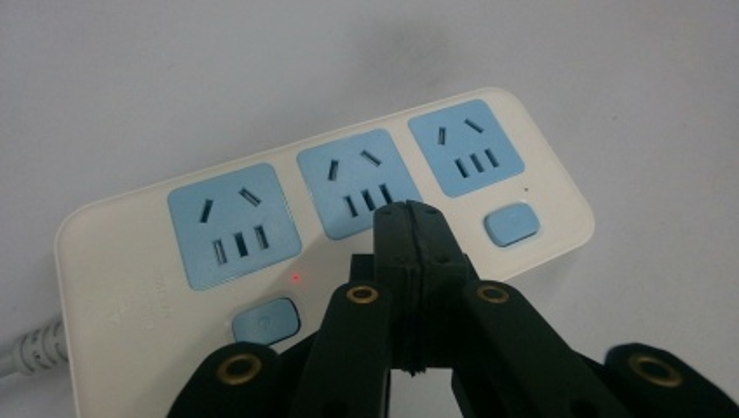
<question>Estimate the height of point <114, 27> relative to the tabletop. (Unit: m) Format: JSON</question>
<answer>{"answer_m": 0.000}</answer>
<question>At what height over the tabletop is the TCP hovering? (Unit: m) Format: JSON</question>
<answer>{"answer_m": 0.037}</answer>
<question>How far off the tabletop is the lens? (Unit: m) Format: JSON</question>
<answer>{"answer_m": 0.142}</answer>
